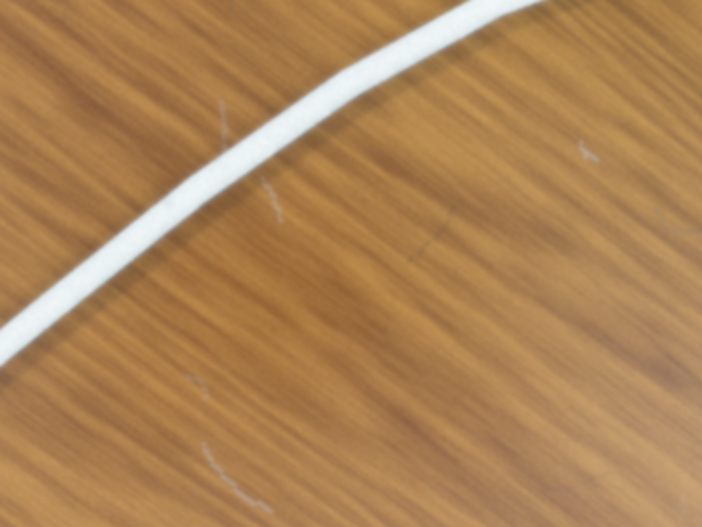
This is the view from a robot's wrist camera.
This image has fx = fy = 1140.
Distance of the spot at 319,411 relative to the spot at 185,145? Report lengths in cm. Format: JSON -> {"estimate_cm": 4.3}
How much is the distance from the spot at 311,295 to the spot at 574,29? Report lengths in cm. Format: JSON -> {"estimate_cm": 5.3}
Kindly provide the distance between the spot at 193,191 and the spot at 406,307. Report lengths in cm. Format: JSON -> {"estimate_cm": 3.5}
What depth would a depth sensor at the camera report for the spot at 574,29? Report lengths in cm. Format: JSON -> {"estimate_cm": 16.5}
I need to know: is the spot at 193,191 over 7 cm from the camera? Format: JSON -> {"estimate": true}
